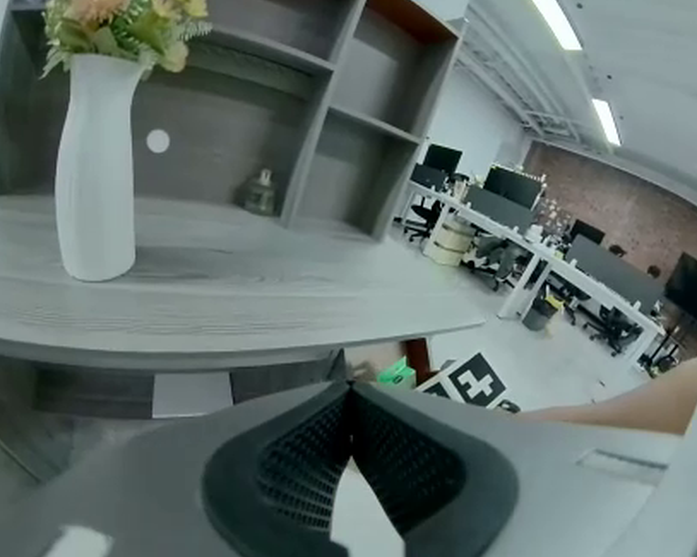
Question: hey which is further back, the spot at pixel (108, 242) or the spot at pixel (428, 225)
Answer: The spot at pixel (428, 225) is more distant.

Question: Is the spot at pixel (552, 93) nearer than 5000 millimetres to the camera or not?
Answer: Yes.

Question: Which is nearest the camera out of the spot at pixel (547, 89) and the spot at pixel (444, 50)?
Answer: It looks like the spot at pixel (444, 50) is nearer.

Question: How long would a straight line from the spot at pixel (286, 79) to the spot at pixel (439, 38) be? No need to be exact.
Answer: roughly 384 millimetres

Question: distance camera the spot at pixel (286, 79)
No need to be exact.
Answer: Roughly 446 millimetres.

Question: How far back from the lens is the spot at pixel (439, 38)? No need to be exact.
Answer: It's about 450 millimetres away.

